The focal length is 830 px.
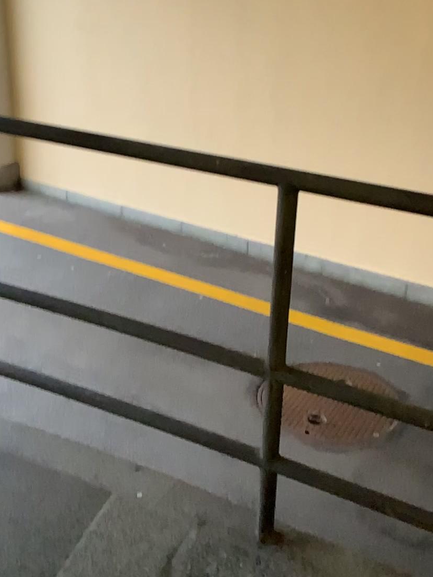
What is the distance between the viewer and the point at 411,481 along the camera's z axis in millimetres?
3694

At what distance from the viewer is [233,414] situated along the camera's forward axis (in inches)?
166

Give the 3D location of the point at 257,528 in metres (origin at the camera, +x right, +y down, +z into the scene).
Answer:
(0.10, 0.60, 2.09)

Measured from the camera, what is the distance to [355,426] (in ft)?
13.7

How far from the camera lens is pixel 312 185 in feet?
5.25

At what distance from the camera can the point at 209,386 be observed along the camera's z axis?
444cm

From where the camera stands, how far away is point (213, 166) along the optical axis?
1806 mm

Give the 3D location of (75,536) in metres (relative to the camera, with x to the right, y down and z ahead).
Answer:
(-0.34, 0.61, 2.04)

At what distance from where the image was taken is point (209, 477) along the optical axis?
3.45 meters

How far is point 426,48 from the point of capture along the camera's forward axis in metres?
4.95

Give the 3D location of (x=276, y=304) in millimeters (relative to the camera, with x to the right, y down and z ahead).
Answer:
(127, 33, 1752)

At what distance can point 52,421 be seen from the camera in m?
3.78
